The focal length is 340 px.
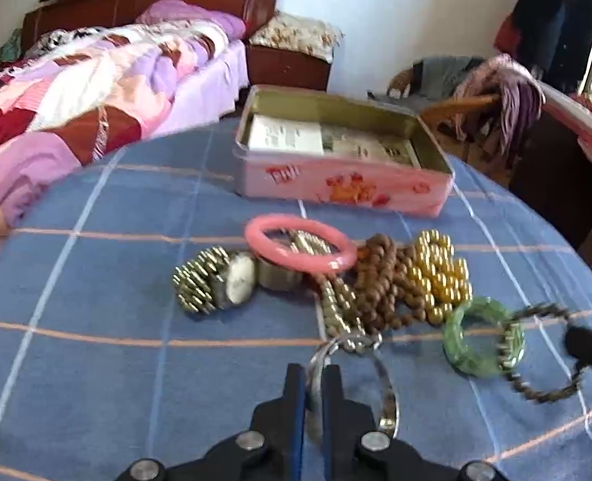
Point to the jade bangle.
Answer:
(466, 333)

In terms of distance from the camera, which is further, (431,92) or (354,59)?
(354,59)

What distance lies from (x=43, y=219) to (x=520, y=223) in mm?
470

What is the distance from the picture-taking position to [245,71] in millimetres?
1892

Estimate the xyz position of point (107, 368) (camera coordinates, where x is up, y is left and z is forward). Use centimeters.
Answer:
(-6.5, 10.3, 15.4)

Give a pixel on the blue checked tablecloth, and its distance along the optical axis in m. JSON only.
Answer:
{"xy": [100, 355], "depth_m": 0.159}

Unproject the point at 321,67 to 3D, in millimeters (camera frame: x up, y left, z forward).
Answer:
(1072, -145, 1898)

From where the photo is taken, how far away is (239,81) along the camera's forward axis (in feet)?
5.78

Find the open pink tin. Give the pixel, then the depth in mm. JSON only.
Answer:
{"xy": [344, 183], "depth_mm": 286}

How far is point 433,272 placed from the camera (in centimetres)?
22.2

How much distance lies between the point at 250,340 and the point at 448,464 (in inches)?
5.11

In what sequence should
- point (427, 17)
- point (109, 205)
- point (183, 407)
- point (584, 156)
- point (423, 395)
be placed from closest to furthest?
point (183, 407) → point (423, 395) → point (109, 205) → point (584, 156) → point (427, 17)

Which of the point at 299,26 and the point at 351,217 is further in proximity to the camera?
the point at 299,26

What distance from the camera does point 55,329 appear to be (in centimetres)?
16.2

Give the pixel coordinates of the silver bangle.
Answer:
[386, 383]

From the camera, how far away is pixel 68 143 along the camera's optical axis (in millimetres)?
475

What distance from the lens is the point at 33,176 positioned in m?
0.41

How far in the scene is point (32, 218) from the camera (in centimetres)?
22.5

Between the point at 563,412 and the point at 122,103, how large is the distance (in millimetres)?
837

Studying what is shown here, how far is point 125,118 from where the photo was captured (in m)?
0.61

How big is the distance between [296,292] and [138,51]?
0.94 meters
